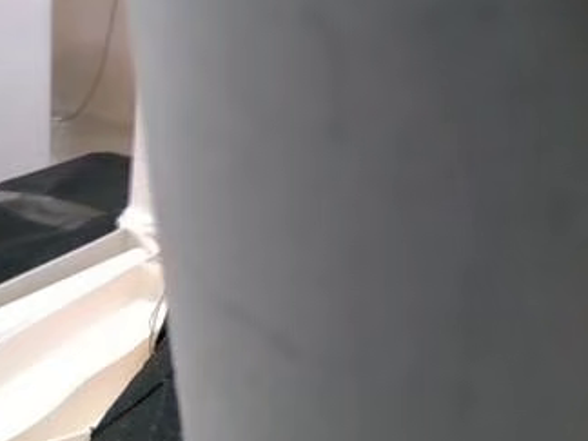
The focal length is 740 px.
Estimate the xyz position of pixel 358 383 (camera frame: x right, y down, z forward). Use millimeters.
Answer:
(5, 11, 52)

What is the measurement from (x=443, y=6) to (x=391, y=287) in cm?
1.8

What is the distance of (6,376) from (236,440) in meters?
0.461

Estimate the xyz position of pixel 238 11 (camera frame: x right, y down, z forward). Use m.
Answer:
(-0.003, -0.013, 0.046)

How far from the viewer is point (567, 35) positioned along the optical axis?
40 millimetres

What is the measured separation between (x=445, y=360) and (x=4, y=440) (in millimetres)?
439

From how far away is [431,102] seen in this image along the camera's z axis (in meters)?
0.043

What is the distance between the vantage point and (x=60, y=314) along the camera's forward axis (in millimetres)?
535

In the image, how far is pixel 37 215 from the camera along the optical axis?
0.788 metres

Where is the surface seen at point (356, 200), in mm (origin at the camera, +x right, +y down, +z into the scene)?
(4, -1, 47)

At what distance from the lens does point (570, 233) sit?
0.148 ft

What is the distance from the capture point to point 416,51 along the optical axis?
43mm

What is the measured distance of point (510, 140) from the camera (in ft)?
0.142

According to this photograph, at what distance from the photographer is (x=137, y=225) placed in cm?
67.4

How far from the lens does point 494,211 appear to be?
4.5 centimetres

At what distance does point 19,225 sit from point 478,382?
76.6 cm

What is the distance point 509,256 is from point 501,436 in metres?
0.014
